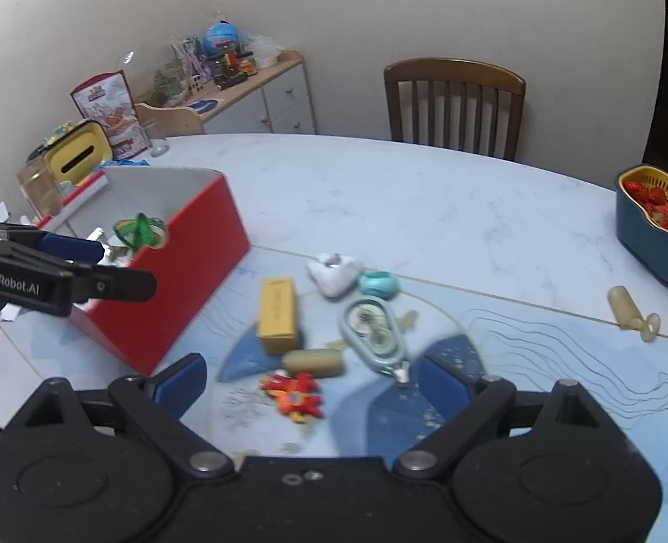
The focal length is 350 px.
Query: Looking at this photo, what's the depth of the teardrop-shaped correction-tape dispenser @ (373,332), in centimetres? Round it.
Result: 31 centimetres
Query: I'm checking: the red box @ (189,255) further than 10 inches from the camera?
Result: Yep
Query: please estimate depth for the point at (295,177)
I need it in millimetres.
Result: 542 millimetres
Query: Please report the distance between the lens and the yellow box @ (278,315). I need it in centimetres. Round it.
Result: 32 centimetres
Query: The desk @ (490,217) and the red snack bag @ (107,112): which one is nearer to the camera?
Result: The desk
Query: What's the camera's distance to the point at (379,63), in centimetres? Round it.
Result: 107 centimetres
